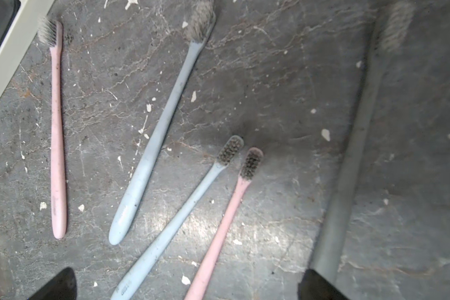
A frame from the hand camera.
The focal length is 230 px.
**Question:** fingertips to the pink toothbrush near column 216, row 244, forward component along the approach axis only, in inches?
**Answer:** About 2.2 inches.

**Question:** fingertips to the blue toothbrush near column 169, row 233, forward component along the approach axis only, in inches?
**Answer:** About 2.6 inches.

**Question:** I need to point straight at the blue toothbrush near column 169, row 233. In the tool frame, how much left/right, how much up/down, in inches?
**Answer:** The gripper should go 0.7 inches left and 1.7 inches down.

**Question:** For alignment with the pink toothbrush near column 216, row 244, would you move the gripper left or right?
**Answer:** Right, that's it.

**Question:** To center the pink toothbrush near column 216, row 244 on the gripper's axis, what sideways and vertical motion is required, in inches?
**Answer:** The sideways and vertical offset from the gripper's axis to the pink toothbrush near column 216, row 244 is 0.6 inches right and 1.7 inches down.

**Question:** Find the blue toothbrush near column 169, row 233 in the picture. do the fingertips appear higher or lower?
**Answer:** In the picture, the fingertips appear lower than the blue toothbrush near column 169, row 233.

